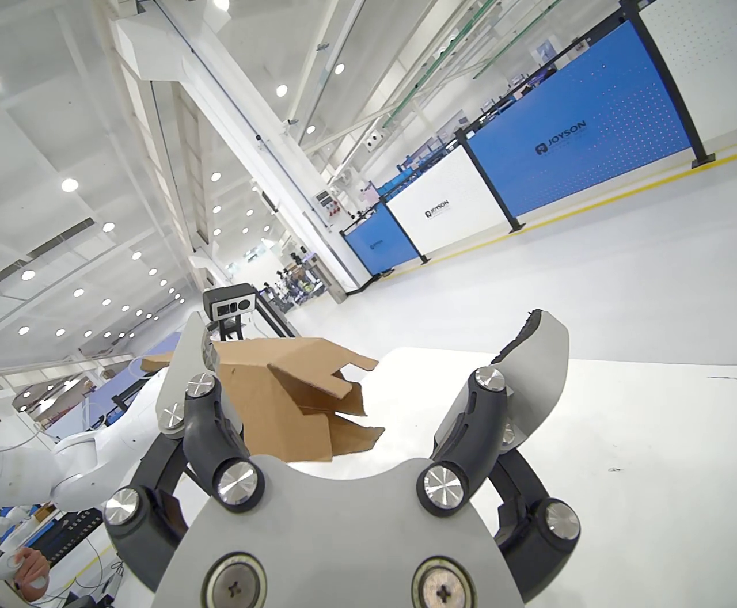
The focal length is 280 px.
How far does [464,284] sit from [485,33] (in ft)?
11.84

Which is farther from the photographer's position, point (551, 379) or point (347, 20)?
point (347, 20)

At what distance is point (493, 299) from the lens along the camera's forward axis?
2053 mm

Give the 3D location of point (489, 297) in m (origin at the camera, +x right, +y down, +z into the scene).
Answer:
(1.063, -0.014, 2.098)

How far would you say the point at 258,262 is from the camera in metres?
5.60

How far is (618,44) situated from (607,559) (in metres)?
3.00

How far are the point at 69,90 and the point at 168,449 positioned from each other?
4.34 metres

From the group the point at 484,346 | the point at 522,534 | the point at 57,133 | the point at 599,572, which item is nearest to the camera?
the point at 522,534

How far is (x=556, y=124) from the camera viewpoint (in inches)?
85.77

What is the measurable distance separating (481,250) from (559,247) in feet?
3.38

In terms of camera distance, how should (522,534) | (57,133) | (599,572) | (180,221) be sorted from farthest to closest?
1. (180,221)
2. (57,133)
3. (599,572)
4. (522,534)

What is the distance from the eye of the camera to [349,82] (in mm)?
4738

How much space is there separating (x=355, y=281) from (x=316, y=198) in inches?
61.39

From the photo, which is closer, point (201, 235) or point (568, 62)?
point (568, 62)

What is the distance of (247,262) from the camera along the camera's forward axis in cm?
570.6

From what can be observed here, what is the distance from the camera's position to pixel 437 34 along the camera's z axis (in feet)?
13.01

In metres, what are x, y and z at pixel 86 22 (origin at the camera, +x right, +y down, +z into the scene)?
(-2.413, -2.577, 2.217)

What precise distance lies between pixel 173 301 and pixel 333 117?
4999 millimetres

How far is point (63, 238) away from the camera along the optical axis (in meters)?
3.83

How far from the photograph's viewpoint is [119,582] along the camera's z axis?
1.87m

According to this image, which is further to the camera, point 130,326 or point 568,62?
point 130,326

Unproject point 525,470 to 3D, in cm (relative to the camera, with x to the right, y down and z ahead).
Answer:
(5.3, 5.2, 8.1)

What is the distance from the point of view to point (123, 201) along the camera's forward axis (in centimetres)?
422.6
